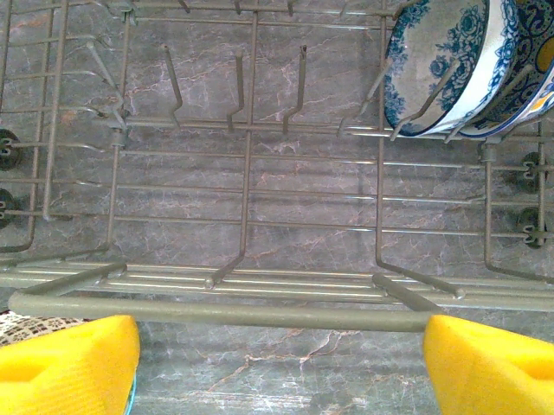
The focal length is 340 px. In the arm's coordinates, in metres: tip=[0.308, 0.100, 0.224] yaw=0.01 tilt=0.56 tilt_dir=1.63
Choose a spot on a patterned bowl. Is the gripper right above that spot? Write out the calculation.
Patterned bowl: at (435, 32)
Where the gripper would land: (283, 322)
Gap right in the image ≈ 0.121 m
Gap up in the image ≈ 0.192 m
Image right, in the arm's axes = (cos(yaw), sin(yaw)) = (cos(0.01), sin(0.01)) = (1.000, 0.010)
Image up, in the arm's axes = (-sin(yaw), cos(yaw)) = (-0.010, 1.000)
Move = gap right × image right + gap up × image up = 0.121 × (1.000, 0.010) + 0.192 × (-0.010, 1.000) = (0.119, 0.193) m
Goal = tip + move = (0.308, 0.100) + (0.119, 0.193) = (0.427, 0.293) m
Length of the move = √(0.119² + 0.193²) = 0.227 m
Lined up (within 0.02 m)? 0.227 ≥ 0.02, so no
